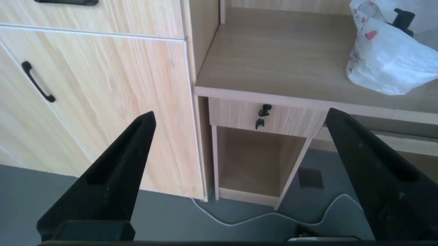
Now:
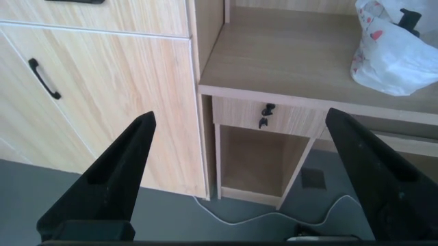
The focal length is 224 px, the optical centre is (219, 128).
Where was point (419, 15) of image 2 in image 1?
[413, 15]
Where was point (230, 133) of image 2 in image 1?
[227, 134]
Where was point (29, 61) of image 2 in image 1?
[22, 64]
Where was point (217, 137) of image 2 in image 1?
[214, 138]
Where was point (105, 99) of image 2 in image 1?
[100, 101]
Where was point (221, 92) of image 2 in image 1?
[217, 93]
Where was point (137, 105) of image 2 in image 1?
[133, 107]
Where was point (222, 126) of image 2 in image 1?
[218, 127]
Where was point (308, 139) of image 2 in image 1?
[305, 139]
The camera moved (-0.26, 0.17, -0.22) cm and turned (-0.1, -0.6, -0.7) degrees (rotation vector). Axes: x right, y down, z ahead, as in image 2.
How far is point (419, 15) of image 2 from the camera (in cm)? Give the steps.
In image 1: (413, 15)
Lens distortion: small
Without the rotation = (413, 15) rotated by (0.1, 0.6, 0.7) degrees = (419, 16)
Shift in y = 16 − 15 = 1 px, too small to triangulate
Depth ≈ 47.3 cm
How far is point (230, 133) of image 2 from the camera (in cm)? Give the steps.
In image 1: (227, 134)
Lens distortion: small
Without the rotation = (227, 134) rotated by (0.1, 0.6, 0.7) degrees = (229, 134)
Shift in x = 229 − 230 = -1 px, too small to triangulate
Depth ≈ 111.7 cm
